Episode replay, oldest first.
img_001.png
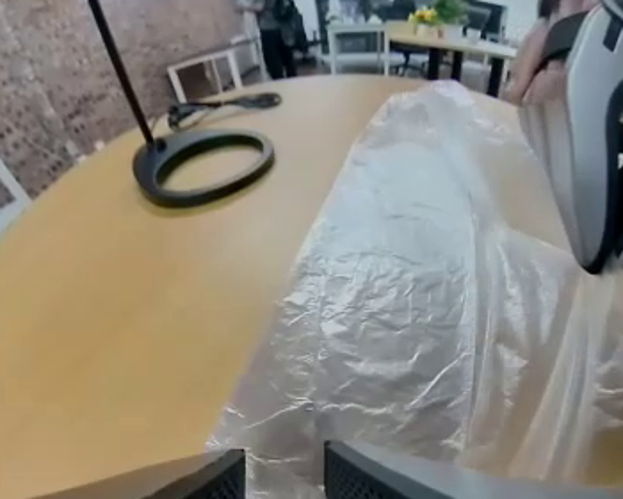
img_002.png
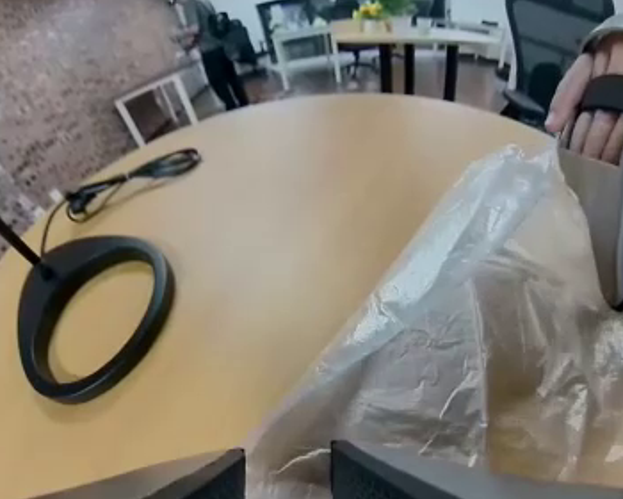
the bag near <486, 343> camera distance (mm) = 126
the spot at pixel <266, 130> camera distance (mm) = 355
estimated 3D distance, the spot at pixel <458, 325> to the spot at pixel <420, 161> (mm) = 170
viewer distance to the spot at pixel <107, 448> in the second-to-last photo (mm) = 92
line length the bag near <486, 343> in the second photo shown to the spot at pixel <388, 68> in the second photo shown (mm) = 1954
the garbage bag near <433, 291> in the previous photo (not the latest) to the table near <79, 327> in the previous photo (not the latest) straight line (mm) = 242
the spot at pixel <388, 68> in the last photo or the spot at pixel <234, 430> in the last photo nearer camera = spot at pixel <234, 430> in the last photo
